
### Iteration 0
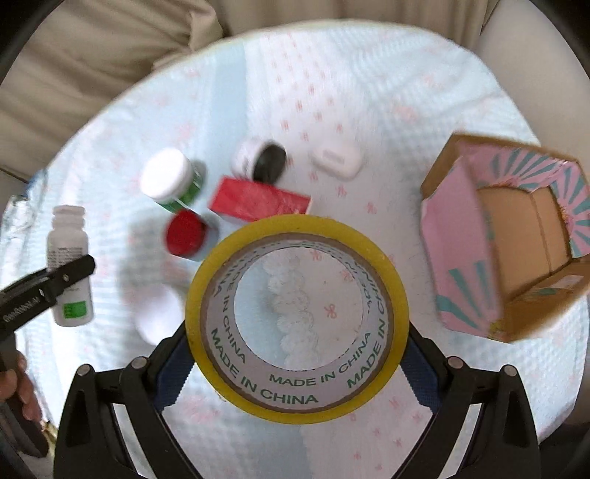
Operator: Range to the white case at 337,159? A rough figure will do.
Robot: 254 millimetres.
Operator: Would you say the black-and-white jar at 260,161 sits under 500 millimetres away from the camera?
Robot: Yes.
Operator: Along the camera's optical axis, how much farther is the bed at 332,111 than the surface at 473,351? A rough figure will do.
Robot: 87 millimetres.
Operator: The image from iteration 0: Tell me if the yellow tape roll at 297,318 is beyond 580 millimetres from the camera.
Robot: No.

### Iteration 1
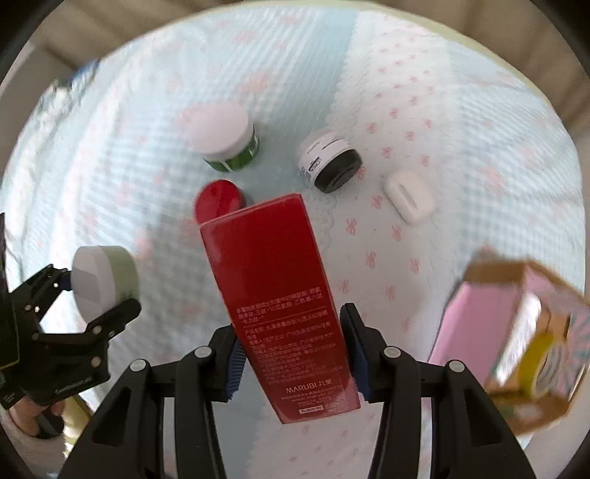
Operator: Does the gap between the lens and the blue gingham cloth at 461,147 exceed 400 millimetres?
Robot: No.
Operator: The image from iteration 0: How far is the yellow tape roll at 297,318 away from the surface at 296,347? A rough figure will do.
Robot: 31 millimetres.

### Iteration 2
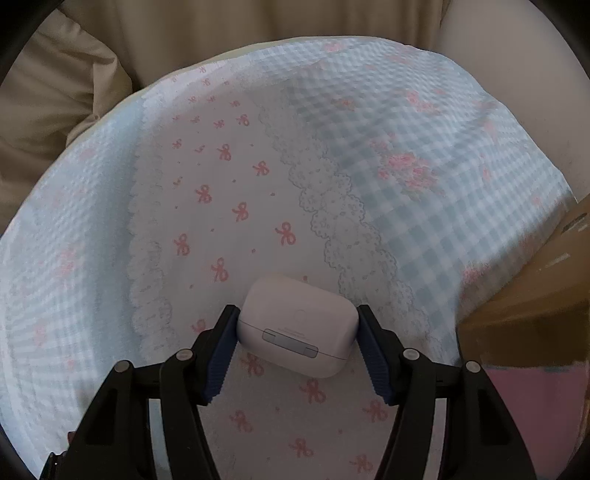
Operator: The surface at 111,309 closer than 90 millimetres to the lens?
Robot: No.
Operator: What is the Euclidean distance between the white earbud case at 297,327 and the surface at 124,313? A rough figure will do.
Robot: 140 millimetres.
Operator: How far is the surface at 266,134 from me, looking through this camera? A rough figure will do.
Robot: 185 millimetres.
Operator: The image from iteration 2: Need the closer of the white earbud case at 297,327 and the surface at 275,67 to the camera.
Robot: The white earbud case at 297,327.
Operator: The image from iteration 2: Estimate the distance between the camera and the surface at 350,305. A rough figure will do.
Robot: 107 millimetres.
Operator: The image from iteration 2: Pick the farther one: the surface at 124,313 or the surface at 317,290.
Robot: The surface at 124,313.
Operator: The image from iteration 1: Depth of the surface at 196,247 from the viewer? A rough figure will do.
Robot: 261 millimetres.
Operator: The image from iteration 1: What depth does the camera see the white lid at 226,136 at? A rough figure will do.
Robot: 217 millimetres.
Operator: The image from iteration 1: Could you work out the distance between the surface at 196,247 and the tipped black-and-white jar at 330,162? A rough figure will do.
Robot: 185 millimetres.
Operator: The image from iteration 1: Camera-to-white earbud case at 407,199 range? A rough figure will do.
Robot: 230 millimetres.
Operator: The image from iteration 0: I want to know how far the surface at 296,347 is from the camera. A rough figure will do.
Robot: 226 millimetres.
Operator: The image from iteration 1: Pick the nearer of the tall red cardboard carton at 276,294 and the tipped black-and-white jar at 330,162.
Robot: The tall red cardboard carton.
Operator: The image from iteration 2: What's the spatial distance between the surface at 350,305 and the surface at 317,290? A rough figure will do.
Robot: 19 millimetres.
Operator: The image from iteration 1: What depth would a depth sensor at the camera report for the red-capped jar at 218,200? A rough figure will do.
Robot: 228 millimetres.
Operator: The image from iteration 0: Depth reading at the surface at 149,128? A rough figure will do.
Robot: 331 millimetres.
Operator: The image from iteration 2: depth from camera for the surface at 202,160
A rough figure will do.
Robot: 181 millimetres.
